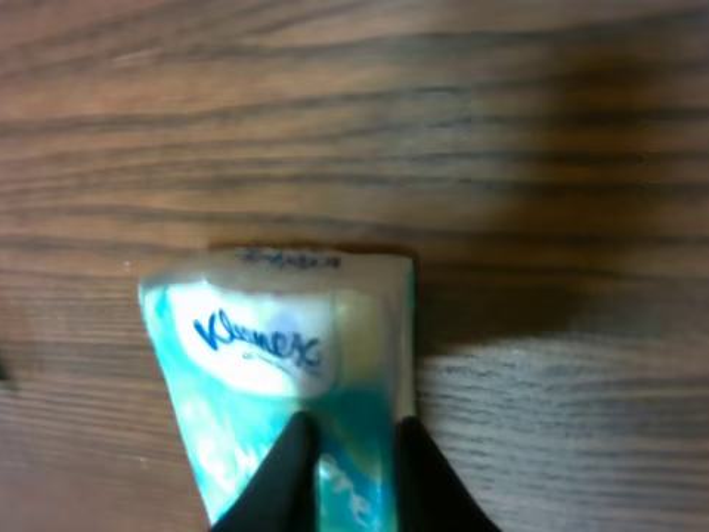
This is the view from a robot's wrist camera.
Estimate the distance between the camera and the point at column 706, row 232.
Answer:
8.2 centimetres
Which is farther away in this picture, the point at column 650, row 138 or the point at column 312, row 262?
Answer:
The point at column 312, row 262
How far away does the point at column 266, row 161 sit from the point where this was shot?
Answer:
10.4 centimetres
